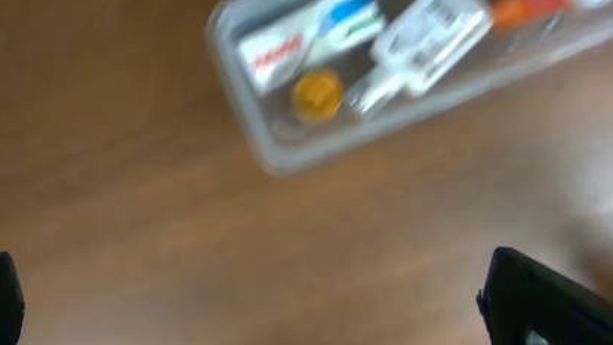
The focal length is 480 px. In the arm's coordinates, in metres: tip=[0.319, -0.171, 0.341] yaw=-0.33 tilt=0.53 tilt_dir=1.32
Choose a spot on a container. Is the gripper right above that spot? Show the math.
Container: at (271, 153)
Where the gripper would land: (272, 171)
Error right in the picture: about -0.001 m
Error up in the picture: about 0.016 m
Picture right, in the arm's axes = (cos(yaw), sin(yaw)) = (cos(-0.33), sin(-0.33)) = (0.946, -0.324)
Picture up, in the arm's axes = (-sin(yaw), cos(yaw)) = (0.324, 0.946)
Move = error right * picture right + error up * picture up = -0.001 * (0.946, -0.324) + 0.016 * (0.324, 0.946) = (0.004, 0.015) m
New position = tip + move = (0.319, -0.171) + (0.004, 0.015) = (0.323, -0.156) m
Distance to move = sqrt(0.004^2 + 0.015^2) = 0.016 m
Lined up (within 0.02 m)? 0.016 < 0.02, so yes
